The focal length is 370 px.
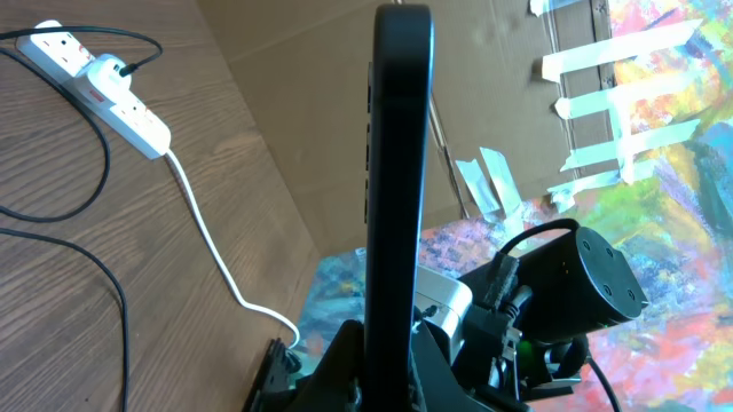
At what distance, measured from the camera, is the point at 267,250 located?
0.83 m

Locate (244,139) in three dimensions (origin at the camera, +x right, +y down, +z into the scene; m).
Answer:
(-0.293, -0.162, 0.888)

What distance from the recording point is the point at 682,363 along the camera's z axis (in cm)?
114.4

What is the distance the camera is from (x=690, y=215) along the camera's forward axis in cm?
98.8

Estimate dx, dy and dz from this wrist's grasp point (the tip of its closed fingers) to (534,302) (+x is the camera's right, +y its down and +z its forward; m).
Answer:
(0.101, 0.024, 0.127)

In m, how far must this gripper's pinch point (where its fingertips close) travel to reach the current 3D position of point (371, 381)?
0.03

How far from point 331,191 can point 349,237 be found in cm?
15.1

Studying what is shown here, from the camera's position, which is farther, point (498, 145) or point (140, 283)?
point (498, 145)

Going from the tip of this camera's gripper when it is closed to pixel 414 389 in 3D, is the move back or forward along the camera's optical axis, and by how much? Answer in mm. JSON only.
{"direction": "back", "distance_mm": 31}

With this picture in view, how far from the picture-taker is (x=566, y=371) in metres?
0.28

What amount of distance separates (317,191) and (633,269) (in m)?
0.93

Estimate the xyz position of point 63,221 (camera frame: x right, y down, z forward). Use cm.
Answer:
(-34.4, 1.6, 41.8)

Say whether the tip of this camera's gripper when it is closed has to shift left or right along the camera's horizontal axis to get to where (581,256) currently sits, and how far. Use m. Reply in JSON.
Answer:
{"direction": "right", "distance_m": 0.121}

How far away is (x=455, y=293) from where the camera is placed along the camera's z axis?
15.7 cm

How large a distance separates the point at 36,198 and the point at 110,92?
157mm

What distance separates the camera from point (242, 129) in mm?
889

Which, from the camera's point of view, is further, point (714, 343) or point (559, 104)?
point (714, 343)

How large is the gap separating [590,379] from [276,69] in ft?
4.02

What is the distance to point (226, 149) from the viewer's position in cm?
79.5

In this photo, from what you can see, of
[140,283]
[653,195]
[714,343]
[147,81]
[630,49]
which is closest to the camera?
[140,283]

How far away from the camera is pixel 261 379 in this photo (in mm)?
652

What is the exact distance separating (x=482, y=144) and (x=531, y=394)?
0.78 metres

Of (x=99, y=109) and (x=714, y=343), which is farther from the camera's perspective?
(x=714, y=343)

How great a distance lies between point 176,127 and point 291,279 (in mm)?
426

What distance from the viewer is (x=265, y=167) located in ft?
3.11

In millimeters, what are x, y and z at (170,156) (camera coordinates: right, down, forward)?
(-321, -83, 604)

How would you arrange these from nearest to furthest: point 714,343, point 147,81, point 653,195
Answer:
1. point 147,81
2. point 653,195
3. point 714,343
